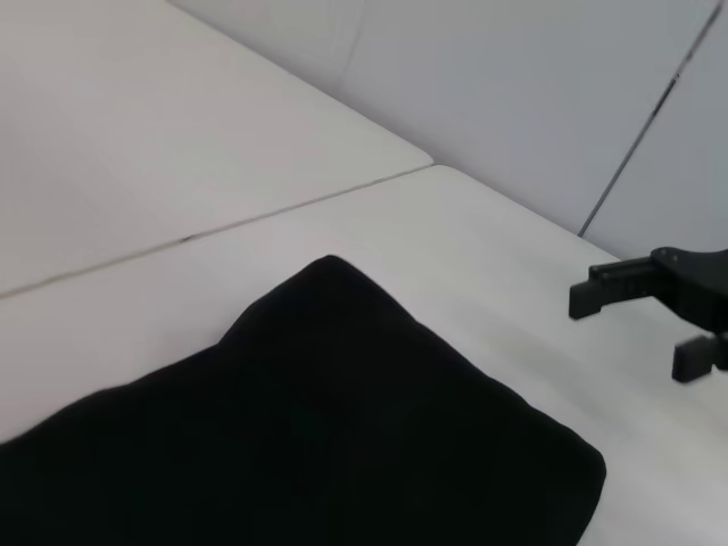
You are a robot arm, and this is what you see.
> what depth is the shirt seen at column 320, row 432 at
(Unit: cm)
37.6 centimeters
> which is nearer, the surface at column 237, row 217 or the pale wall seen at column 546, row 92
the surface at column 237, row 217
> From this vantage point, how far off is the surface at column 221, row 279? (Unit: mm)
471 millimeters
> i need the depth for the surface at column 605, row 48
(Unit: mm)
750 millimeters
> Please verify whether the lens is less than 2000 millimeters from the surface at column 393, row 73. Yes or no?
yes
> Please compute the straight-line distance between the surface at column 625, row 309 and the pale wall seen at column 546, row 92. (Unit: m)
0.269 meters
